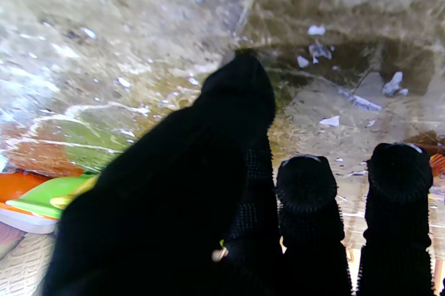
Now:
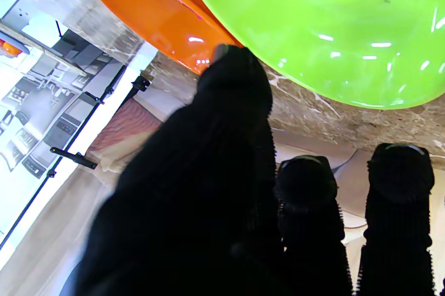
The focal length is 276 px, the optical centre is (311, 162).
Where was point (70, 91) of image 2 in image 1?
out of view
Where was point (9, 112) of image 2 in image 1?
out of view
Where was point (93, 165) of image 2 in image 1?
out of view
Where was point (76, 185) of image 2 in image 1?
out of view
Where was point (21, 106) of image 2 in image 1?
out of view
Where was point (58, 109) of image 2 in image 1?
out of view
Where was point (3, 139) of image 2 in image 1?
out of view
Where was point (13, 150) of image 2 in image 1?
out of view
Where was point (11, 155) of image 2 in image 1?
out of view
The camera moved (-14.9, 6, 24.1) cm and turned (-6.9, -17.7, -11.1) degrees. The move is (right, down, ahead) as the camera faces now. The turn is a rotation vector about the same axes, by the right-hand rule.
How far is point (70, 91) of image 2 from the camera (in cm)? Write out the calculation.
In image 1: out of view, so can't triangulate
Depth by eye ≈ 185.6 cm
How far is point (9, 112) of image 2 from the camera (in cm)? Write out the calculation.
In image 1: out of view, so can't triangulate
Depth by eye ≈ 205.3 cm
